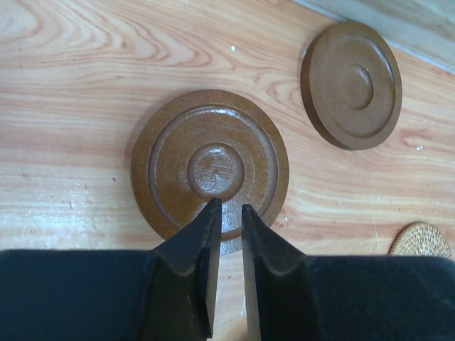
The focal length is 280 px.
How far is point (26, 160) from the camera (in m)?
0.149
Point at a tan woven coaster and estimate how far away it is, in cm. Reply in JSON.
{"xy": [421, 239], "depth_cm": 27.8}
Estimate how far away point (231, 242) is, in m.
0.189
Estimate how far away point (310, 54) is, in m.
0.220
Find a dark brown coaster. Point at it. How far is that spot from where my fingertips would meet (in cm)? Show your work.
Where the fingertips would meet: at (230, 207), depth ≈ 14.9 cm
Dark brown coaster: at (210, 145), depth ≈ 18.3 cm
Forward = object depth - fingertip depth = 18.3 - 14.9 = 3.4 cm
Right of the fingertips ≈ -1.3 cm
Down from the fingertips ≈ -3.7 cm
Total distance = √(forward² + right² + down²) = √(3.4² + (-1.3)² + (-3.7)²) = 5.2 cm
